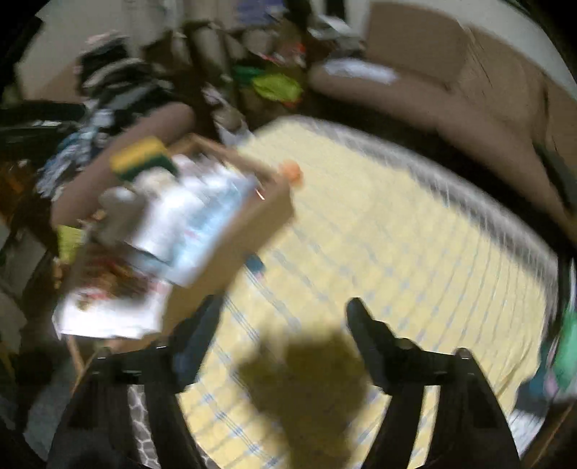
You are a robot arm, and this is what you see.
the yellow-and-green sponge near 142,159 distance to camera - 24.0 centimeters
point 357,115 depth value - 84.3 centimeters
point 364,83 depth value - 71.3 centimeters
point 225,335 camera depth - 23.8 centimeters
distance from the yellow-and-green sponge near 142,159 to point 357,115 - 91.2 centimeters
